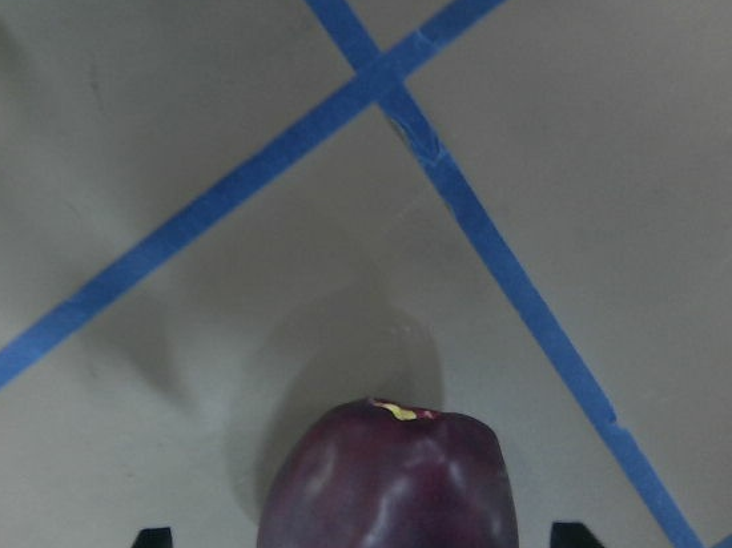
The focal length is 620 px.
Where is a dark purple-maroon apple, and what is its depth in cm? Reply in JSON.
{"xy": [387, 527], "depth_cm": 16.3}
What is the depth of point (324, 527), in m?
0.170
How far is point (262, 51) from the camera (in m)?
0.183
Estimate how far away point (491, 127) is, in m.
0.197
